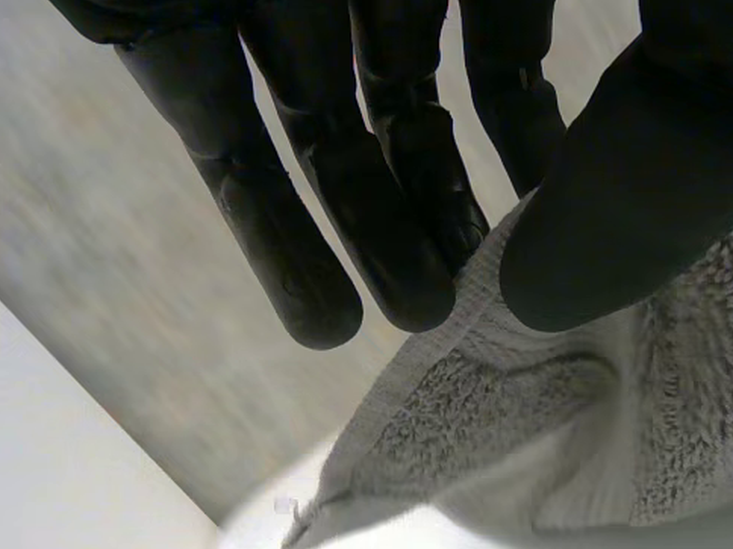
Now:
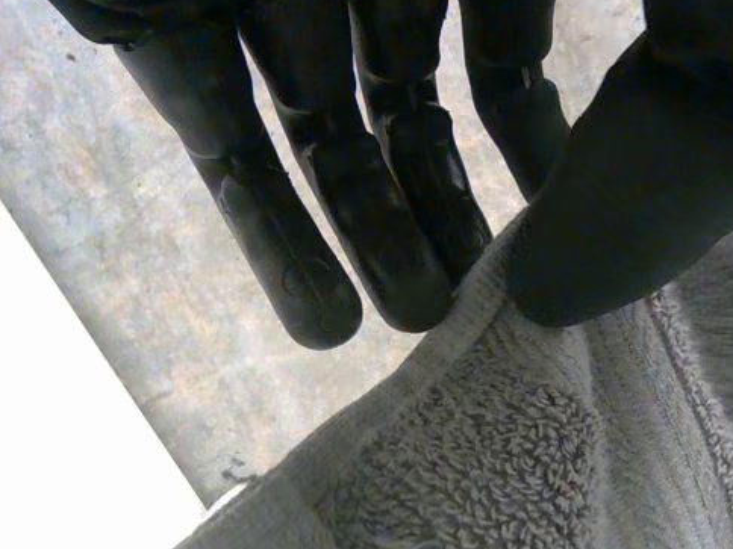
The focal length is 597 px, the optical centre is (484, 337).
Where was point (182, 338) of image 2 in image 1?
[159, 353]
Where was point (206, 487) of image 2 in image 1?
[215, 504]
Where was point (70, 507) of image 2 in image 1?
[59, 526]
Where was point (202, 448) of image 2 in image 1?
[203, 465]
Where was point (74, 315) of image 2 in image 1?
[45, 350]
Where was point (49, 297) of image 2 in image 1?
[13, 333]
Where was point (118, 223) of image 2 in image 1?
[71, 248]
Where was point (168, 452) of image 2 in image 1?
[170, 478]
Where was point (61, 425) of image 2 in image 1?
[40, 449]
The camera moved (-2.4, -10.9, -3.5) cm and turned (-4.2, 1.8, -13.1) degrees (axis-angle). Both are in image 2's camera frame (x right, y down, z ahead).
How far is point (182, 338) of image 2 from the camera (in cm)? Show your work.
Same point in image 1: (159, 353)
Lens distortion: small
Without the rotation = (159, 353) rotated by (4.2, -1.8, 13.1) degrees = (143, 231)
Parallax in y = 231 - 338 = -107 px
Pixels from centre = 231 - 337 = -106 px
Depth = (focal length * move down - pixels from centre * move ahead) / parallax = (597 * (-10.9) - (-106) * (-3.5)) / (-107) = (-6507.3 - 371) / (-107) = -6878.3 / (-107) = 64.3 cm
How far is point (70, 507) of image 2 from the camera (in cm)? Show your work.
Same point in image 1: (59, 526)
Lens distortion: small
Without the rotation = (59, 526) rotated by (4.2, -1.8, 13.1) degrees = (9, 380)
Parallax in y = 380 - 507 = -127 px
Pixels from centre = 380 - 337 = 43 px
Depth = (focal length * move down - pixels from centre * move ahead) / parallax = (597 * (-10.9) - 43 * (-3.5)) / (-127) = (-6507.3 - (-150.5)) / (-127) = -6356.8 / (-127) = 50.1 cm
